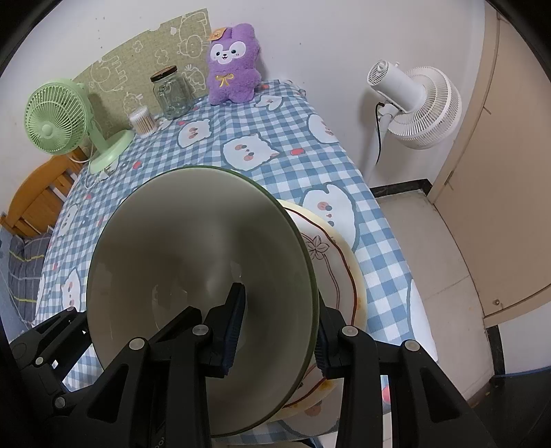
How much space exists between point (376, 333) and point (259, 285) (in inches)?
5.32

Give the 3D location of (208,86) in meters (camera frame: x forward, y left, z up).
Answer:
(0.407, 0.161, 0.369)

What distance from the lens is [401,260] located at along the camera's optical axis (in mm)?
201

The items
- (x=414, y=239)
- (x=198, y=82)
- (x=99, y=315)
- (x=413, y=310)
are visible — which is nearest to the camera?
(x=99, y=315)

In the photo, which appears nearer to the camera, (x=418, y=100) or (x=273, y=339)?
(x=273, y=339)

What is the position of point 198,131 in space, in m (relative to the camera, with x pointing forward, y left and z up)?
(0.387, 0.158, 0.222)

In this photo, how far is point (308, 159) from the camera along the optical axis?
0.960 feet

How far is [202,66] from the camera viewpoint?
16.25 inches

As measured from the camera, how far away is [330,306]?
0.476ft

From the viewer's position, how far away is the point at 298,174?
27.8 cm

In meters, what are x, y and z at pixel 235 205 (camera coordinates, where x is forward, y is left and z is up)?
(0.100, 0.019, 0.015)

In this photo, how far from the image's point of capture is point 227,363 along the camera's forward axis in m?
0.067

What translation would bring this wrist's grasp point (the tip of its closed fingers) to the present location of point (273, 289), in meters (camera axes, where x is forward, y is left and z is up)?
(-0.024, 0.001, 0.010)

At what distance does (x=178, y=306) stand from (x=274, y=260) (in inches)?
3.17

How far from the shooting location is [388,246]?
211mm

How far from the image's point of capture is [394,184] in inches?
41.12

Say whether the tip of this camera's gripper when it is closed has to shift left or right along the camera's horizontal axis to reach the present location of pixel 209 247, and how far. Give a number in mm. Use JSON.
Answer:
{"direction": "left", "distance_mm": 41}

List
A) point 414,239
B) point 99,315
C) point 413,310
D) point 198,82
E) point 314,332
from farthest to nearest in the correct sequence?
point 414,239 → point 198,82 → point 413,310 → point 99,315 → point 314,332

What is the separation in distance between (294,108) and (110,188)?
0.424 meters

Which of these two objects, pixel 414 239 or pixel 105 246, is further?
pixel 414 239

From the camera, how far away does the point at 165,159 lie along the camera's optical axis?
1.161 ft

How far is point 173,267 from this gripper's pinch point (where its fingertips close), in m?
0.071

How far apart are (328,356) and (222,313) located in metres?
0.049

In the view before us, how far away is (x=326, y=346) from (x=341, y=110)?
2.489 feet

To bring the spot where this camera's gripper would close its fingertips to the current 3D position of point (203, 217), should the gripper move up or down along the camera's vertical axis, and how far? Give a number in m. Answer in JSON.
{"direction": "up", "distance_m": 0.048}

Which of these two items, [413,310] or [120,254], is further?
[413,310]

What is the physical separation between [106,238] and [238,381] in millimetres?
110
